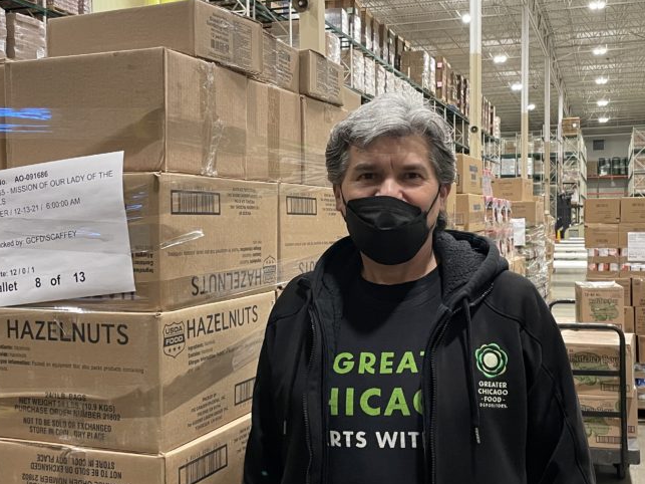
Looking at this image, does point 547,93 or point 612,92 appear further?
point 612,92

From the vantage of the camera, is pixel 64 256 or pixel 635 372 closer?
pixel 64 256

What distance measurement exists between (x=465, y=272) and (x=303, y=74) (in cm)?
116

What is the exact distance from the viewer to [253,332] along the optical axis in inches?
75.4

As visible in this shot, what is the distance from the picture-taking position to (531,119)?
33955 mm

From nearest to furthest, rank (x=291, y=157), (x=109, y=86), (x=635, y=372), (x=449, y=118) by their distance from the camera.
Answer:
1. (x=109, y=86)
2. (x=291, y=157)
3. (x=635, y=372)
4. (x=449, y=118)

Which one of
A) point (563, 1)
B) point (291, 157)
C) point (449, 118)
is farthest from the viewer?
point (563, 1)

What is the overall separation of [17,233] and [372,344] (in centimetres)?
93

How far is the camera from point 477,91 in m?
9.91

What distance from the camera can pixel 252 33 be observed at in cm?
197

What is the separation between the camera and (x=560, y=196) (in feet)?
66.7

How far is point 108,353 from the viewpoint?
1.58 meters

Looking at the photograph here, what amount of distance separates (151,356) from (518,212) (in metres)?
10.4

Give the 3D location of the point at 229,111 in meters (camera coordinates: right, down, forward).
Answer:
(-0.25, -0.35, 1.82)

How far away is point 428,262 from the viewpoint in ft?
4.89

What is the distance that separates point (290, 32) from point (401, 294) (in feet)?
17.0

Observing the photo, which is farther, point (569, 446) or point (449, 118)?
point (449, 118)

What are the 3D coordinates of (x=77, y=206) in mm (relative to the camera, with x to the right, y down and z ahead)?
(-581, -84, 1622)

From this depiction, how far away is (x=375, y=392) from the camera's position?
53.2 inches

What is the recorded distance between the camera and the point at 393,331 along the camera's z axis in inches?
55.1

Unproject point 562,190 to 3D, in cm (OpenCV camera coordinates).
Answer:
(790, -170, 2159)

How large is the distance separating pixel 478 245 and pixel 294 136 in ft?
2.95

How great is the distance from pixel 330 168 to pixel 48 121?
2.34ft
